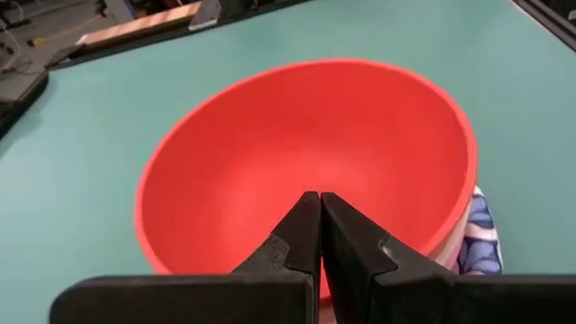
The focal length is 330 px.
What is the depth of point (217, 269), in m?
0.174
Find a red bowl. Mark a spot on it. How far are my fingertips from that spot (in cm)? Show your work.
Where the fingertips would meet: pixel (318, 209), depth ≈ 11.0 cm
Red bowl: pixel (347, 127), depth ≈ 20.9 cm
Forward = object depth - fingertip depth = 20.9 - 11.0 = 9.9 cm
Right of the fingertips ≈ 2.8 cm
Down from the fingertips ≈ -3.4 cm
Total distance = sqrt(forward^2 + right^2 + down^2) = sqrt(9.9^2 + 2.8^2 + (-3.4)^2) = 10.8 cm
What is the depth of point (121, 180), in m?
0.353
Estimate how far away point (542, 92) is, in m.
0.286
